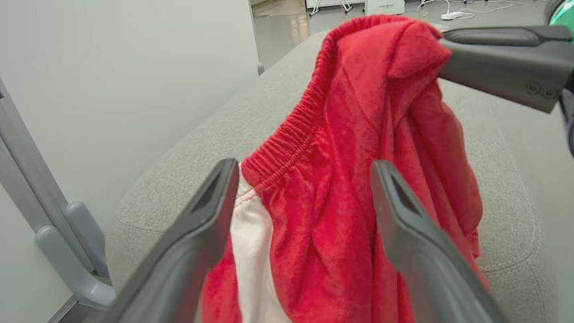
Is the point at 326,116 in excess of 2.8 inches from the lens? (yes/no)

Yes

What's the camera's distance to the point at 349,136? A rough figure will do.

Approximately 6 inches

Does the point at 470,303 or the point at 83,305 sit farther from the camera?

The point at 83,305

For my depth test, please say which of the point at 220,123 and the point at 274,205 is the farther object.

The point at 220,123

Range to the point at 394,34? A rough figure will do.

Approximately 6 inches

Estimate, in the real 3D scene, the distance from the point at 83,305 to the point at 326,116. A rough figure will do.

Approximately 31 inches

